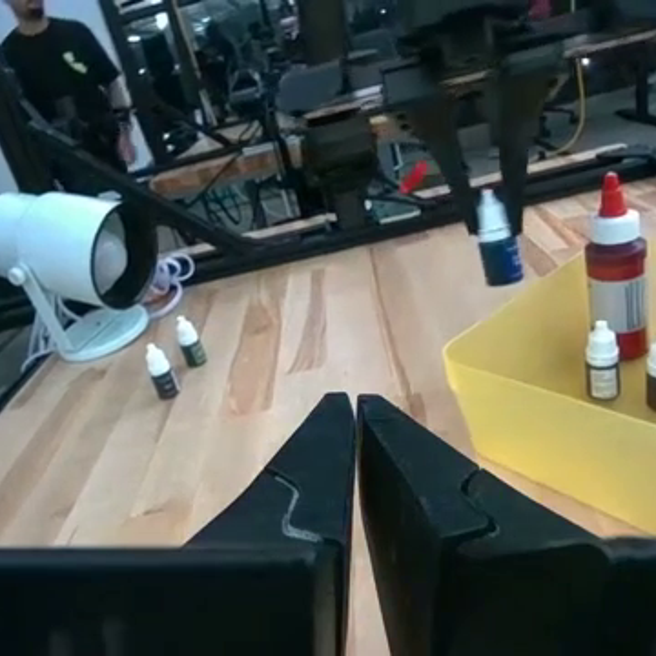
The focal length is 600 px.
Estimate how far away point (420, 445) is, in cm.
8.2
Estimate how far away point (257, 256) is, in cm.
75.2
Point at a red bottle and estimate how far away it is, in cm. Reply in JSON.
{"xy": [615, 252], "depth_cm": 35.5}
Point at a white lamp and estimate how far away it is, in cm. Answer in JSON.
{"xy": [51, 246], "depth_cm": 55.4}
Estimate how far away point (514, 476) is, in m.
0.32
